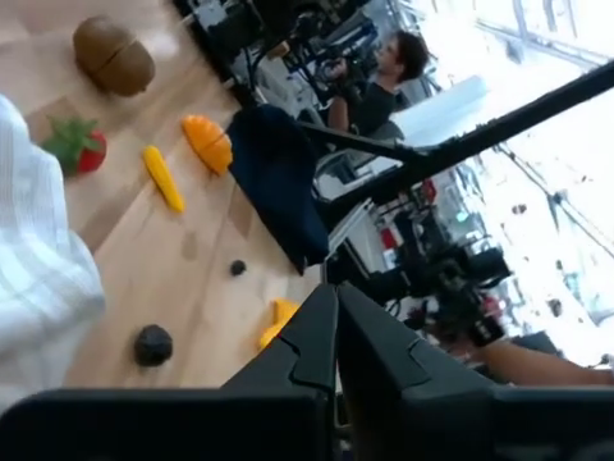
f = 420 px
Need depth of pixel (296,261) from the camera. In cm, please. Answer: 59.9
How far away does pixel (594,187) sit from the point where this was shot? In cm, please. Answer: 353.7
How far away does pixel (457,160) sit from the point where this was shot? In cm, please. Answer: 75.3
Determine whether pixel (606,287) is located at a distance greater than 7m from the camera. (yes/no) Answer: no
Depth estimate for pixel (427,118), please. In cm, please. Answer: 359.0
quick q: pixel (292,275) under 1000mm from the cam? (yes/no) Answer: yes
